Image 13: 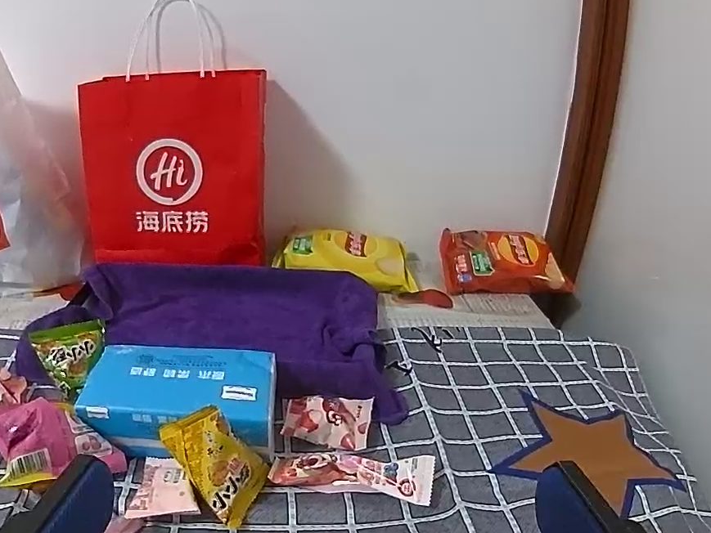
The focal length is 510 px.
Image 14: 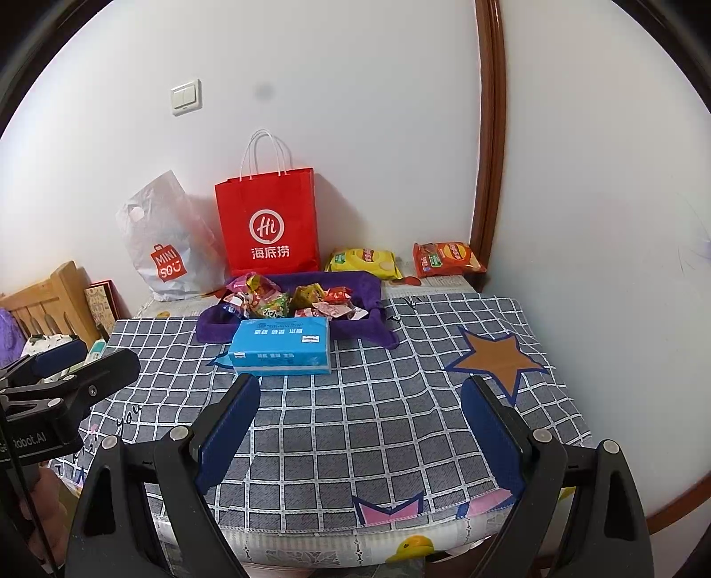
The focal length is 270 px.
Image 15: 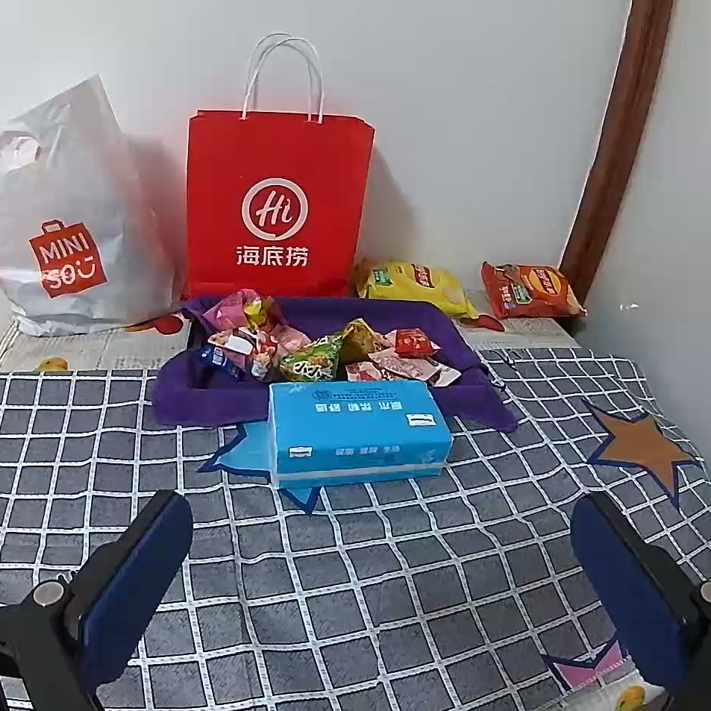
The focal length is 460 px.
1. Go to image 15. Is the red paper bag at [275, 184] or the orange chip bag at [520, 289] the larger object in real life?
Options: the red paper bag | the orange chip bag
the red paper bag
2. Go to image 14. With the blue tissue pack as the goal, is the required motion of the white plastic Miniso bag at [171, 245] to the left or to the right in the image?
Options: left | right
right
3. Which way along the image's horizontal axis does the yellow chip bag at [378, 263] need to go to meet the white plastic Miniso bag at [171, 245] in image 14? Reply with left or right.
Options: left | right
left
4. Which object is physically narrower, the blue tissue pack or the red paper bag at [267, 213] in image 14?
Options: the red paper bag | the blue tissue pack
the blue tissue pack
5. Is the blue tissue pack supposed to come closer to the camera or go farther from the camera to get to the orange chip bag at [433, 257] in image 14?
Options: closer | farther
farther
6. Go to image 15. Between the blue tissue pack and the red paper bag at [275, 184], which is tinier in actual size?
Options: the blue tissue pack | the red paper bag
the blue tissue pack
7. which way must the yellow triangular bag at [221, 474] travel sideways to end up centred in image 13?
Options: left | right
right
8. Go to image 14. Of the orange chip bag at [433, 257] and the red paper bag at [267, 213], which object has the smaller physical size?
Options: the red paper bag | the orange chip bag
the orange chip bag
